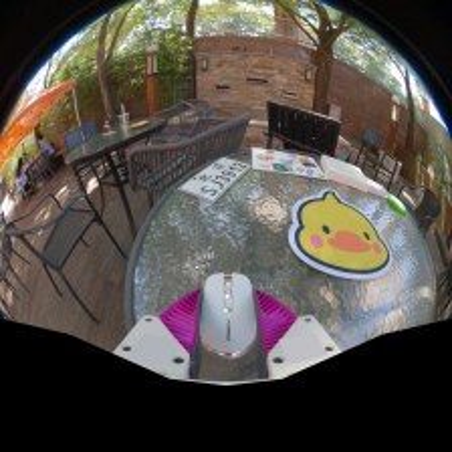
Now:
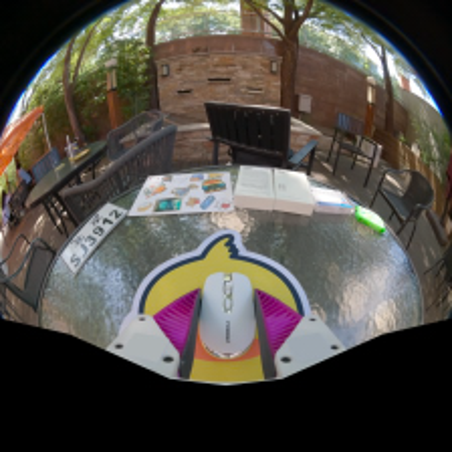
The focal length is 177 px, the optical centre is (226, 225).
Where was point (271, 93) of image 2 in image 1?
[304, 100]
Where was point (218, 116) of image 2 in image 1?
[279, 114]
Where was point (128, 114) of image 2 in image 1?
[165, 100]
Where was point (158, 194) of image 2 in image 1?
[269, 160]
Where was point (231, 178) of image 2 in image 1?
[315, 162]
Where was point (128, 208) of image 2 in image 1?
[248, 164]
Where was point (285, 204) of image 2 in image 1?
[354, 182]
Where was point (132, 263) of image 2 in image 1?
[276, 197]
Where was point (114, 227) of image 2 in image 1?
[242, 174]
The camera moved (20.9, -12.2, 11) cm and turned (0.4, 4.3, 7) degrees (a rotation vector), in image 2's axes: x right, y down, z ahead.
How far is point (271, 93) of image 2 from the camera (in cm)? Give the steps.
Same point in image 1: (304, 100)
Lens distortion: too large to triangulate
Estimated depth ≈ 287.3 cm
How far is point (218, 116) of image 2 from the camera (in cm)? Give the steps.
Same point in image 1: (279, 114)
Lens distortion: too large to triangulate
Estimated depth ≈ 78.7 cm
